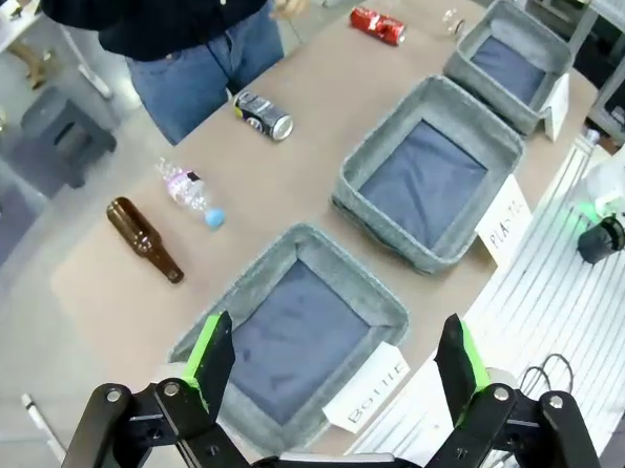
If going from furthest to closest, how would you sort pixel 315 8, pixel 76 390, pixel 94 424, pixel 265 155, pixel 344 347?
pixel 315 8, pixel 76 390, pixel 265 155, pixel 344 347, pixel 94 424

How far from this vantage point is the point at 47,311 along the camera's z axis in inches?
53.56

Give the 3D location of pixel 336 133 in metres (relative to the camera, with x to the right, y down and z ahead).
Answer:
(0.040, -0.165, 0.612)

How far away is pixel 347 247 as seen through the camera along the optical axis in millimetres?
576

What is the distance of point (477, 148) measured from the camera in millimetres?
613

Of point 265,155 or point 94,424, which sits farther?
point 265,155

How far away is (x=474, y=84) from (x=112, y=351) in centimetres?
74.1

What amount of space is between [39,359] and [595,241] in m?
2.012

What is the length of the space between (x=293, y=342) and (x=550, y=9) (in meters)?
2.265

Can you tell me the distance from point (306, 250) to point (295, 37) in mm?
1493

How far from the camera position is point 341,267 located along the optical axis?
556 millimetres

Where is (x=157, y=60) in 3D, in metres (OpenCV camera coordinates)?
(-0.264, -0.295, 0.564)

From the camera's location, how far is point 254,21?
629mm

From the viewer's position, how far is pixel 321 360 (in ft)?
1.748

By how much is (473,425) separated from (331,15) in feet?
6.608

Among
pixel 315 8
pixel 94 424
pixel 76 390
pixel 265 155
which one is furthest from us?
pixel 315 8

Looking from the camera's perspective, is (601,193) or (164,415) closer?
(164,415)

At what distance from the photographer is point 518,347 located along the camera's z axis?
26.89 inches

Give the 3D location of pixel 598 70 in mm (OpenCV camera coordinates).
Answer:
(1279, -730, 1244)

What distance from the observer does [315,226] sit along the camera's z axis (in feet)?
1.904

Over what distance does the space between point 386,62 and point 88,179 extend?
55.88 inches

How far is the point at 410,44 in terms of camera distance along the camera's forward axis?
66.0 centimetres

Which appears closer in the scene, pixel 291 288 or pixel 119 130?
pixel 291 288
